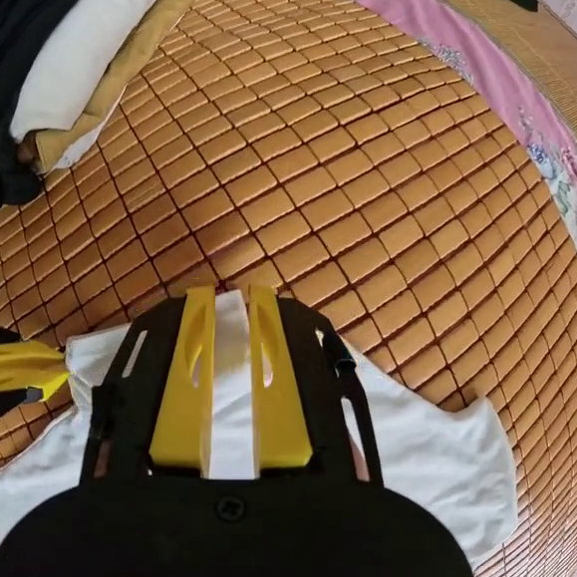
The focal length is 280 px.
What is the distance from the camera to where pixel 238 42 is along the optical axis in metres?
0.267

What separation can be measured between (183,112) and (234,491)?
12.61 inches

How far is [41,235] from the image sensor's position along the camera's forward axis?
0.222 metres

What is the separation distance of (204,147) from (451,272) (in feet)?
0.846

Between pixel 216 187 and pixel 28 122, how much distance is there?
203mm

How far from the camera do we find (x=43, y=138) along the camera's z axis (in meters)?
0.178

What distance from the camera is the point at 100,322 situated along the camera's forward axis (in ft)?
0.691

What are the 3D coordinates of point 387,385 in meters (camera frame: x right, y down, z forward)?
(0.082, 0.077, 0.214)

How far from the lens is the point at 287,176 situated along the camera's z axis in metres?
0.237

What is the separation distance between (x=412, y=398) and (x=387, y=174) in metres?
0.196

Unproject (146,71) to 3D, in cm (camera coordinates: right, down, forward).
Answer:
(-16.6, -28.1, 25.7)

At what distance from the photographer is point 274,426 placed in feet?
0.214

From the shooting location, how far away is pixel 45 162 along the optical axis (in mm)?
196

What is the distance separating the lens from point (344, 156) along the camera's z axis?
0.243 metres

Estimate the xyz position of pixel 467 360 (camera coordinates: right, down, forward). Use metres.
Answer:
(0.167, 0.064, 0.226)

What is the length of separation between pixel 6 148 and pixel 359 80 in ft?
1.243

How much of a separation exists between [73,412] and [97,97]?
1.088 feet

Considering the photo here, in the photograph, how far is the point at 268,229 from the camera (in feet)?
0.753
